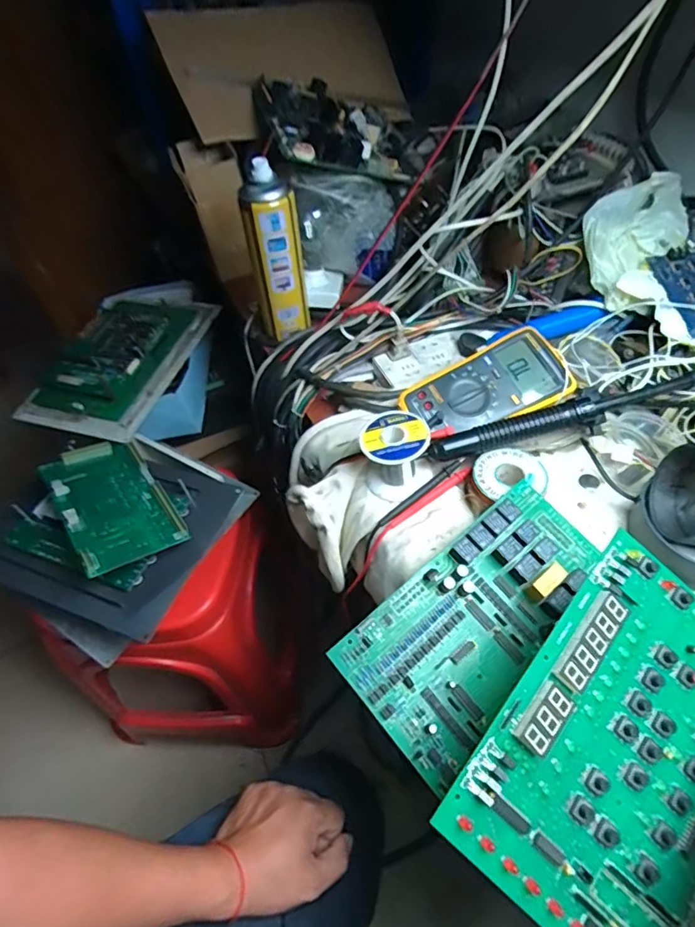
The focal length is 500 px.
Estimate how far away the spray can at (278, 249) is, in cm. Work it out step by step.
Endpoints: (259, 156), (292, 335)
True size ≈ 22.8 cm
Size in pixels = √((292 - 259)² + (335 - 156)²) = 182 px
Distance from the camera = focal length × true size / size in pixels = 500 × 22.8 / 182 = 62.6 cm
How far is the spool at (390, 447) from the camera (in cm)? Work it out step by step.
Endpoints: (415, 415), (379, 479)
True size ≈ 7.2 cm
Size in pixels = √((415 - 379)² + (479 - 415)²) = 73 px
Distance from the camera = focal length × true size / size in pixels = 500 × 7.2 / 73 = 49.3 cm
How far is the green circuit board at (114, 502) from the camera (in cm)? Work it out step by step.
Endpoints: (88, 446), (139, 560)
True size ≈ 16.1 cm
Size in pixels = √((139 - 88)² + (560 - 446)²) = 125 px
Distance from the camera = focal length × true size / size in pixels = 500 × 16.1 / 125 = 64.4 cm
